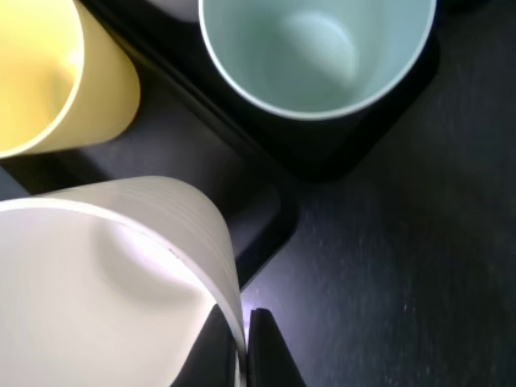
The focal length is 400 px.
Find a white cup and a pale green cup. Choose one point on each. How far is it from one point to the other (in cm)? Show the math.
White cup: at (50, 297), depth ≈ 11.6 cm
Pale green cup: at (316, 31), depth ≈ 21.3 cm
Gap in the image plane ≈ 15.1 cm
Depth gap = 21.3 − 11.6 = 9.7 cm
Straight-line distance = √(gap in the image plane² + depth gap²) = √(15.1² + 9.7²) = 17.9 cm
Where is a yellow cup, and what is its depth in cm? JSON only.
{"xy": [15, 79], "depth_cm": 19.7}
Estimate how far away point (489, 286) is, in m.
0.213
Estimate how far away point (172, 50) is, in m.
0.226
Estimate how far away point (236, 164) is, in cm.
22.5
